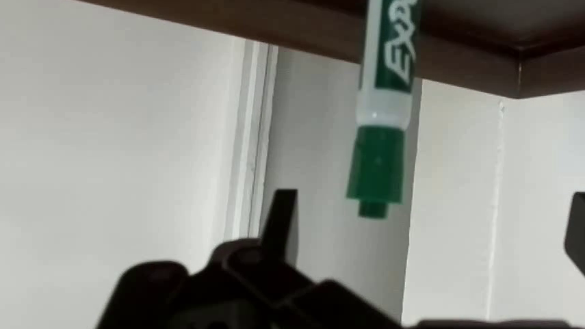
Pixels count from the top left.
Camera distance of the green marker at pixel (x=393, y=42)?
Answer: It's roughly 6.0 inches from the lens.
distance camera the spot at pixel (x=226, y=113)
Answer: Its depth is about 53.1 inches.
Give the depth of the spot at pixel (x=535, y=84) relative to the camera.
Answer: Its depth is about 14.0 inches.
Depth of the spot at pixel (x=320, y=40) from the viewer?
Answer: 12.2 inches from the camera.
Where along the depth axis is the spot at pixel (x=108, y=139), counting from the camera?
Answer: About 48.3 inches.
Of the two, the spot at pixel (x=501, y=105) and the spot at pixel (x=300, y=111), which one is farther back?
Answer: Probably the spot at pixel (x=300, y=111).
